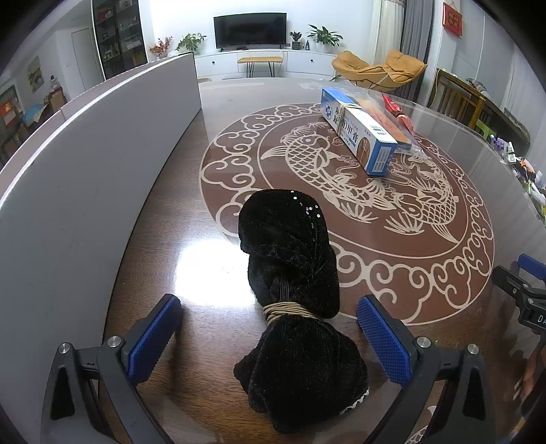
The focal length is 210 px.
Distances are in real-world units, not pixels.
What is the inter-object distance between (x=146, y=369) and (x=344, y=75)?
208.4cm

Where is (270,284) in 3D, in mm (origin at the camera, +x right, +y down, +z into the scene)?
(2, 22, 98)

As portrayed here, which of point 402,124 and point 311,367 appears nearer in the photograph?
point 311,367

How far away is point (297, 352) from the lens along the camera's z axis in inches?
2.77

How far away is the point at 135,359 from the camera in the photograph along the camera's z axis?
0.182 feet

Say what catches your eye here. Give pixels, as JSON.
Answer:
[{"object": "tall white panel", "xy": [85, 178]}]

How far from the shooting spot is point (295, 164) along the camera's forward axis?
0.18 meters

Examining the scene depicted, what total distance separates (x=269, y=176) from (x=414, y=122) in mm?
350

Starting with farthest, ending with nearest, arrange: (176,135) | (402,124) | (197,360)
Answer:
(402,124) > (176,135) > (197,360)

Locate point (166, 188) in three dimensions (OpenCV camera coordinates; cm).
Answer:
(-9.1, -4.4, 17.1)

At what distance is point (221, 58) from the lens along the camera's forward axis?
187.2 cm

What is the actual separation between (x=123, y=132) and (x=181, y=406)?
180mm

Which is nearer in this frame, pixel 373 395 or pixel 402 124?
pixel 373 395

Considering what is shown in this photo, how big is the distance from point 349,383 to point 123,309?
134 millimetres

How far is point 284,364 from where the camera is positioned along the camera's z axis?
0.07m

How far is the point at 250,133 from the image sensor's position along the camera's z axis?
0.22 metres

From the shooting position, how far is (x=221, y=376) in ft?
0.30

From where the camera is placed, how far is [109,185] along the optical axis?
0.357 feet
